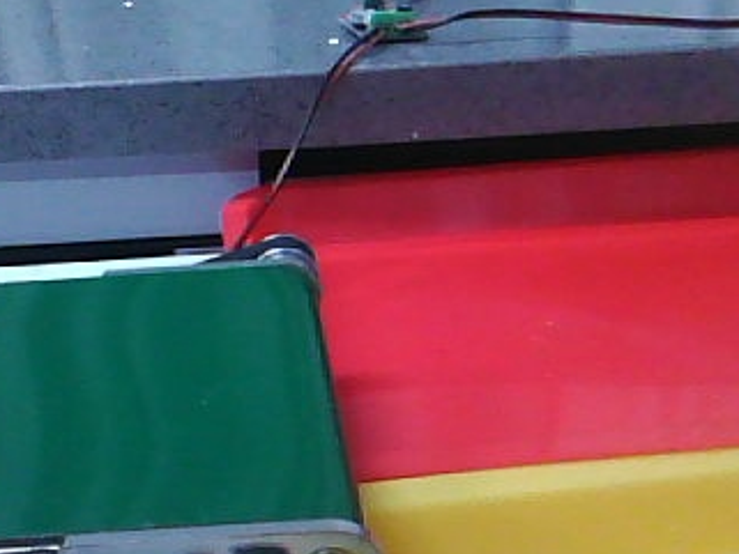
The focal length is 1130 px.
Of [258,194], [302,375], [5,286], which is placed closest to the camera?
[302,375]

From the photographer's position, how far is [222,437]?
1.045ft

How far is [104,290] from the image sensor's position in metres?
0.40

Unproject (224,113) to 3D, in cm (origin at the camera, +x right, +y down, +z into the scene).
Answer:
(-7.0, -7.9, 54.7)

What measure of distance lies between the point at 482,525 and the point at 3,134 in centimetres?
31.2

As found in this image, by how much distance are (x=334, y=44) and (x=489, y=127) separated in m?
0.09

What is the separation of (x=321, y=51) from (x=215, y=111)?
0.07m

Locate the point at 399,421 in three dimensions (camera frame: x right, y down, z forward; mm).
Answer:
(12, 57, 448)

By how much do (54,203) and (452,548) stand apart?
311mm

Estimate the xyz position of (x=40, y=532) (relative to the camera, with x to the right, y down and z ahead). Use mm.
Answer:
(-83, 65, 279)

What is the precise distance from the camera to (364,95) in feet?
1.81

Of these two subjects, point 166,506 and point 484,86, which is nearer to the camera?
point 166,506

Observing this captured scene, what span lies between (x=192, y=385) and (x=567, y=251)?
288 mm

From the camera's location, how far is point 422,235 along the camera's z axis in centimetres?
59.0

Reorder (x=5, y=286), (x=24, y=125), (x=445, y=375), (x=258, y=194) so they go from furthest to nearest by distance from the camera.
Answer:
(x=258, y=194) > (x=24, y=125) > (x=445, y=375) > (x=5, y=286)

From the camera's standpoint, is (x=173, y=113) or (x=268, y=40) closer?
(x=173, y=113)

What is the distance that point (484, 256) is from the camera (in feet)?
1.90

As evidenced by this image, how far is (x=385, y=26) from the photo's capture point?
22.77 inches

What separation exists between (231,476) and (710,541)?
164 mm

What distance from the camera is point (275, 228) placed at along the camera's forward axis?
57.8cm

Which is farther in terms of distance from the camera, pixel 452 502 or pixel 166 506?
pixel 452 502

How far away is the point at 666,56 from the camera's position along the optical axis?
0.56m

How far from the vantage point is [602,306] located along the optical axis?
0.53m
